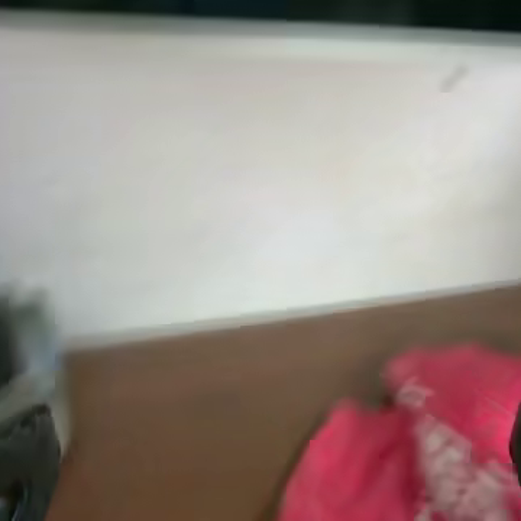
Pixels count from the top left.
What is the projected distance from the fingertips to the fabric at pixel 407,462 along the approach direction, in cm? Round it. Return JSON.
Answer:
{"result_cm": 21}
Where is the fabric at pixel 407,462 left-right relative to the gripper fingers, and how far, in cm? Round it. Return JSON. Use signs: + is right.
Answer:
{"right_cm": 10}
